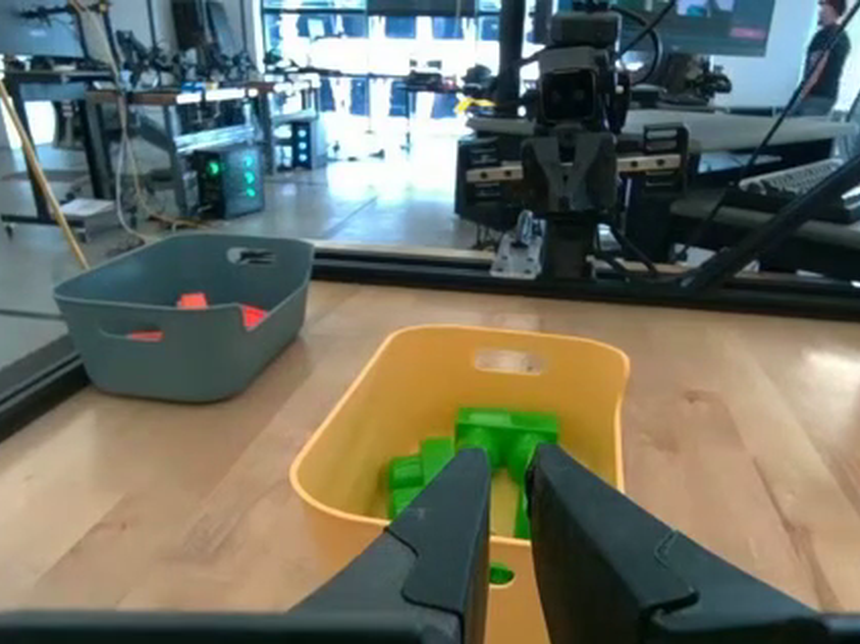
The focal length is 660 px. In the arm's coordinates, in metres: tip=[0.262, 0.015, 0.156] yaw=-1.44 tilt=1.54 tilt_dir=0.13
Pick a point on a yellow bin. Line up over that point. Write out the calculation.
Yellow bin: at (445, 367)
Spot straight below the gripper: below the picture
Error right in the picture ≈ -0.011 m
Error up in the picture ≈ 0.300 m
Picture right, in the arm's axes = (cos(yaw), sin(yaw)) = (cos(-1.44), sin(-1.44)) = (0.130, -0.991)
Picture up, in the arm's axes = (-sin(yaw), cos(yaw)) = (0.991, 0.130)
Move = error right × picture right + error up × picture up = -0.011 × (0.130, -0.991) + 0.300 × (0.991, 0.130) = (0.296, 0.050) m
Goal = tip + move = (0.262, 0.015) + (0.296, 0.050) = (0.558, 0.065) m
Distance to move = √(0.296² + 0.050²) = 0.300 m
Lined up before moving (within 0.02 m)? 0.300 ≥ 0.02, so no
